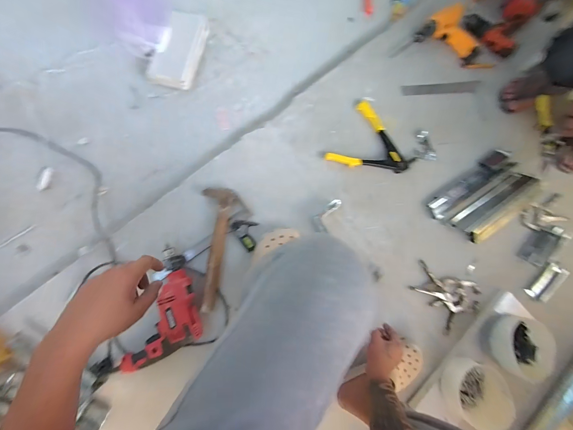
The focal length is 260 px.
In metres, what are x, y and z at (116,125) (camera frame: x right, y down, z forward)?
(-0.479, -0.253, 0.721)

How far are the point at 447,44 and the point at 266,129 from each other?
693 mm

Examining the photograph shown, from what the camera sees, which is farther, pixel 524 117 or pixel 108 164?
pixel 524 117

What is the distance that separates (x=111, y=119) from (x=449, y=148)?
1.020m

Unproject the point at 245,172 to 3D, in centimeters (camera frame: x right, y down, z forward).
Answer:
(-11.7, -12.1, 72.6)

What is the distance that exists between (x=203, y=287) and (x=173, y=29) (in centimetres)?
72.4

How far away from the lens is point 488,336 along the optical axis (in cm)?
69.6

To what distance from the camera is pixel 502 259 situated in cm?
82.6

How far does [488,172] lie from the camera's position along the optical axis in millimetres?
812

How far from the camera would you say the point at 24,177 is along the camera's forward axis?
65.6 cm

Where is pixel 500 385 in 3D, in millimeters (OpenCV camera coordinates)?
(551, 437, 658)

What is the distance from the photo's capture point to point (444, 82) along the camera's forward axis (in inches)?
34.67

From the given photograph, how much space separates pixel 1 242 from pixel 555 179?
1.602 meters

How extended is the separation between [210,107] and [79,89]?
0.345 m

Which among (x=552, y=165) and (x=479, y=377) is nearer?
(x=479, y=377)

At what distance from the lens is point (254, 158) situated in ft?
2.385

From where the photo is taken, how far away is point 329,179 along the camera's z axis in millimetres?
752

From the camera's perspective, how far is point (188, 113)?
0.771m

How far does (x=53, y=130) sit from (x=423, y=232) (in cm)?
106.9

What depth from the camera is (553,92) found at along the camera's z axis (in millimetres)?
714

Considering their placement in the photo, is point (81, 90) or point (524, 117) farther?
point (524, 117)
